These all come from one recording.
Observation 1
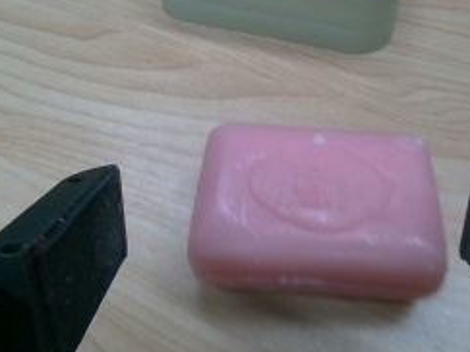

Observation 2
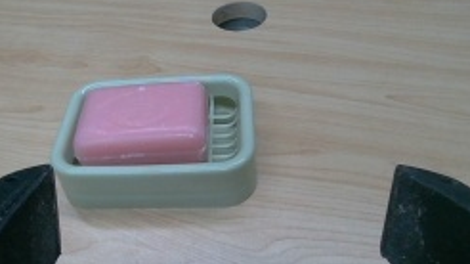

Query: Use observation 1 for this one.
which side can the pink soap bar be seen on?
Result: Right
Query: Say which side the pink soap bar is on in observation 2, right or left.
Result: Left
